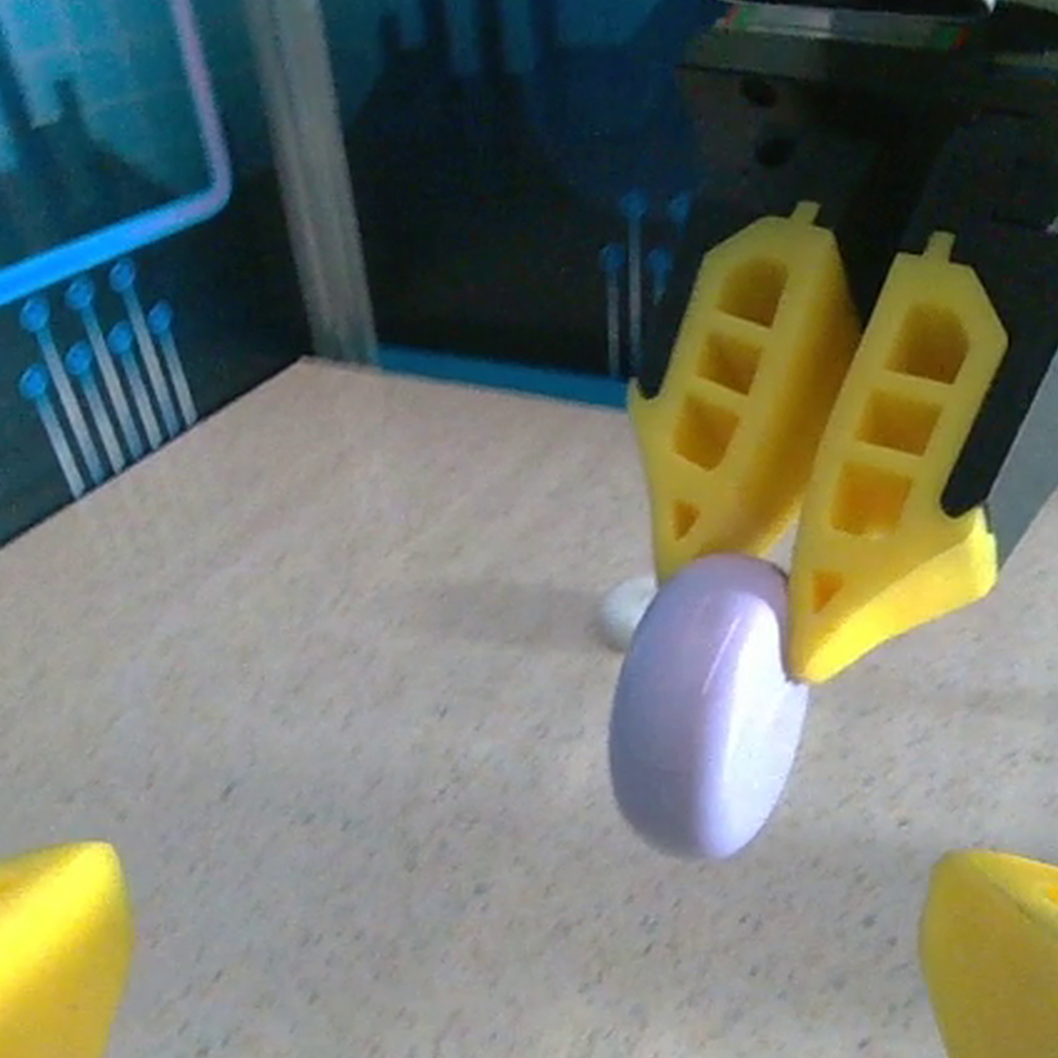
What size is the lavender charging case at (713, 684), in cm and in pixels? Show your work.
Actual size ~ 4.6 cm
Opposite edges: (676, 855), (742, 557)
Size in pixels = sqrt((742 - 676)**2 + (855 - 557)**2) = 305 px
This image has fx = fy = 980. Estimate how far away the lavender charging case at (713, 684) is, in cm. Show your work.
Distance from the camera = focal length * actual size / size in pixels = 980 * 4.6 / 305 = 14.8 cm
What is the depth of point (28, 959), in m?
0.07
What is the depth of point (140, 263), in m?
0.68
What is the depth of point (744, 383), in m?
0.16
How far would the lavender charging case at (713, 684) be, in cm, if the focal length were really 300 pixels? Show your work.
Distance from the camera = focal length * actual size / size in pixels = 300 * 4.6 / 305 = 4.5 cm
